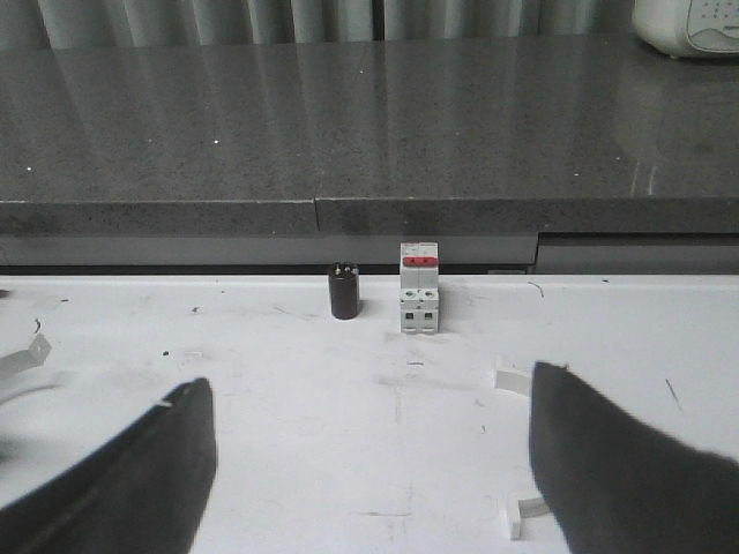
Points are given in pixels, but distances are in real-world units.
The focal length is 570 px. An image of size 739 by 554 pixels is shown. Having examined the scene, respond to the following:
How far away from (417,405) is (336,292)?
0.457 ft

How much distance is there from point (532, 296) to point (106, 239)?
0.456 m

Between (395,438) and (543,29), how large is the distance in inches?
38.74

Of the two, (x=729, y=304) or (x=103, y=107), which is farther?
(x=103, y=107)

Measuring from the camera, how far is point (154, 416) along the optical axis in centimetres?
9.6

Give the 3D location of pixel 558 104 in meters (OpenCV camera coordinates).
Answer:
(0.253, -0.209, 0.750)

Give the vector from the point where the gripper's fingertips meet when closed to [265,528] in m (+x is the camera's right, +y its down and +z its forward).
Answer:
(-0.071, 0.147, 0.271)

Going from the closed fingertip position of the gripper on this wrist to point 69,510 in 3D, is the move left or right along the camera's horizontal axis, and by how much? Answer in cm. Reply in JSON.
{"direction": "left", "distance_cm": 3.9}

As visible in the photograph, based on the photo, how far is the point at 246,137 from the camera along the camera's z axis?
715mm

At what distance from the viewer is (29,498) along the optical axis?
0.245ft

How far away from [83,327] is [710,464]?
1.955ft

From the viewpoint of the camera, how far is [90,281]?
2.095 feet

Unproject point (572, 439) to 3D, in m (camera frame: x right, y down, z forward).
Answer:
(0.035, 0.030, 0.097)

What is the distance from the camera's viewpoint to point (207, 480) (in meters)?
0.110

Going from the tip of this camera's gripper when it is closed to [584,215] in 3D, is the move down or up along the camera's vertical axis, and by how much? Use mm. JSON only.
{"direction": "up", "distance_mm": 78}

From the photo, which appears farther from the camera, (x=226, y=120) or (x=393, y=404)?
(x=226, y=120)

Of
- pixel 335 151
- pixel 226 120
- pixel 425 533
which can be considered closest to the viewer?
pixel 425 533

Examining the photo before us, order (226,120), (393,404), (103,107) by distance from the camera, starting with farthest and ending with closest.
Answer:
(103,107) → (226,120) → (393,404)

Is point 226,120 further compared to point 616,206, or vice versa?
point 226,120

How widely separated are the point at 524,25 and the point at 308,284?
80.7 cm

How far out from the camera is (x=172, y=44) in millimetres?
1190

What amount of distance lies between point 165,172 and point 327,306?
242 mm

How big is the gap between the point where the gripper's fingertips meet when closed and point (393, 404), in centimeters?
36.5

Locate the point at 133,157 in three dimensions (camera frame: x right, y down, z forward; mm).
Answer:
(-275, -126, 678)

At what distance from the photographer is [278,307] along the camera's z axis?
1.916 feet

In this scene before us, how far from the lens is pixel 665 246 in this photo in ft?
1.893

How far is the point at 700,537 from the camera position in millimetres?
63
